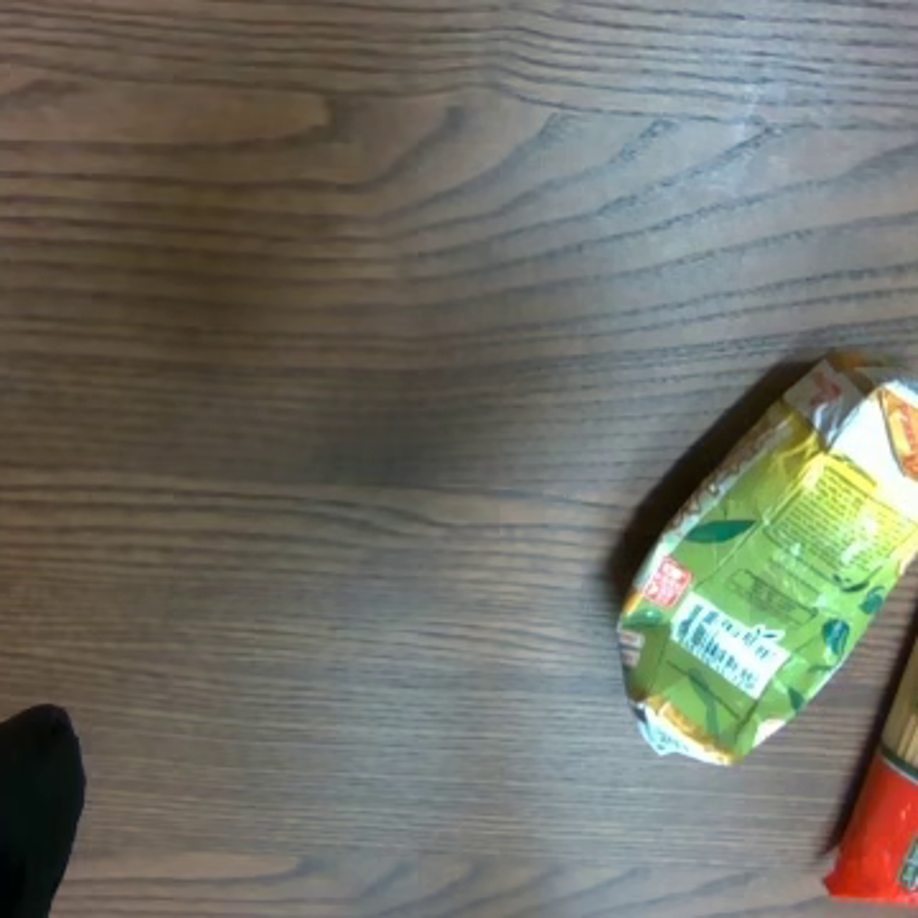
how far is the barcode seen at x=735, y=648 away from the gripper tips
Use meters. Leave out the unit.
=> 0.188
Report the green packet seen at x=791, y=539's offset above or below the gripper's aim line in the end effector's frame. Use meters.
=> 0.056 down
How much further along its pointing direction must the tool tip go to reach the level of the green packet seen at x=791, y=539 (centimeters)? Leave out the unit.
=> 13.9
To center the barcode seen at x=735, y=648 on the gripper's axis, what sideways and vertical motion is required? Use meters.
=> 0.075 right, then 0.099 down
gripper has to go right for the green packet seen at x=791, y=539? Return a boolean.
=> true
